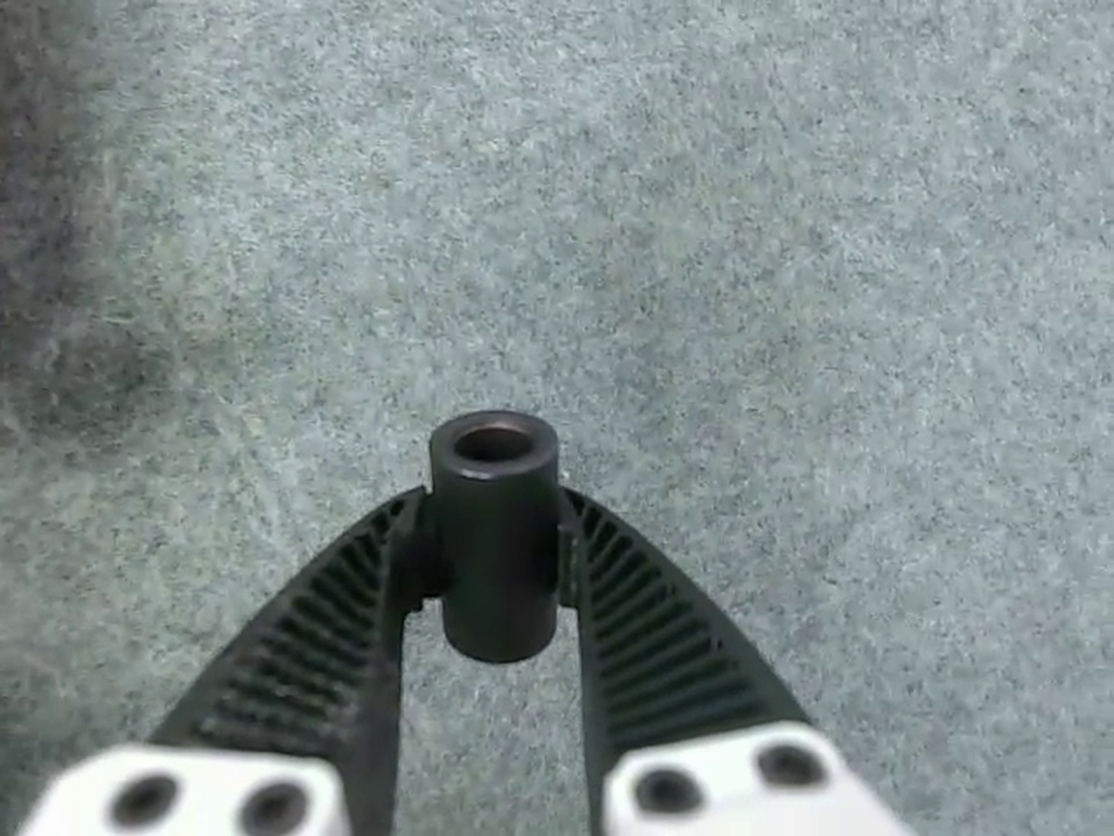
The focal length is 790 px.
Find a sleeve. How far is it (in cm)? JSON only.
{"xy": [495, 575], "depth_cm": 12.6}
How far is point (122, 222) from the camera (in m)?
0.251
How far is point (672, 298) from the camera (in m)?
0.288
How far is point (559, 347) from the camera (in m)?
0.275
